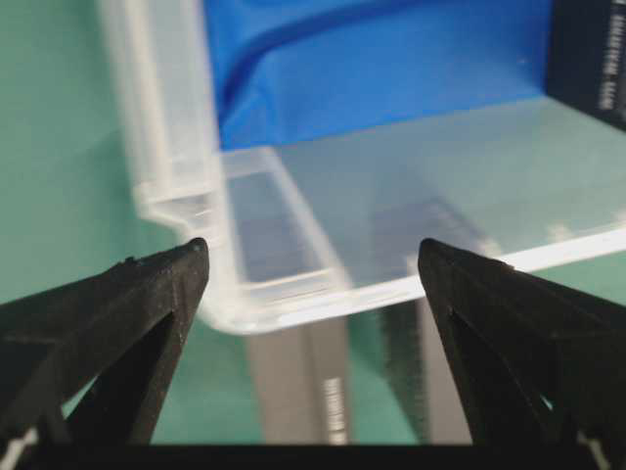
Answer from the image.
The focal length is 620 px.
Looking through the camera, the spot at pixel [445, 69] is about 35 cm away.
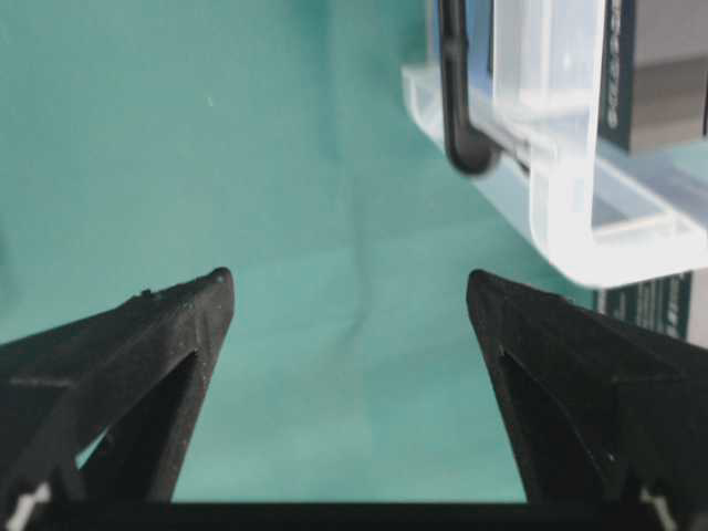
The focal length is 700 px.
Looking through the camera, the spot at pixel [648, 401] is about 9 cm away.
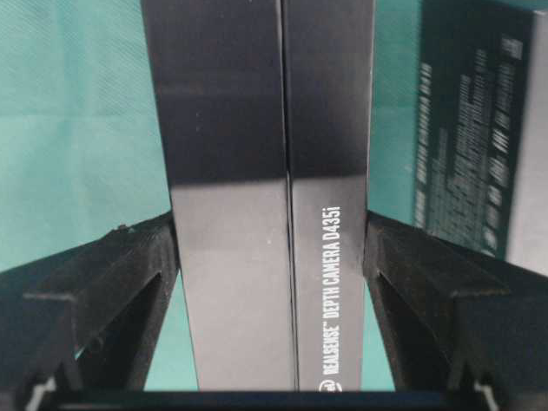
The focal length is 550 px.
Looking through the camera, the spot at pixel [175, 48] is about 13 cm away.
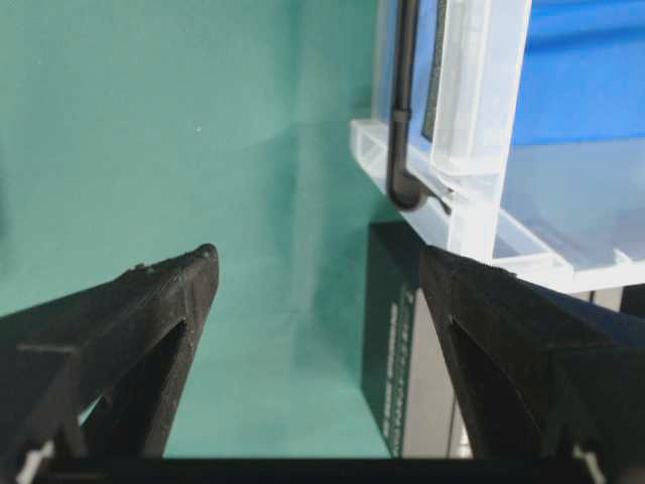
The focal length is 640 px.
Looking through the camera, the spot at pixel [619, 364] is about 9 cm away.
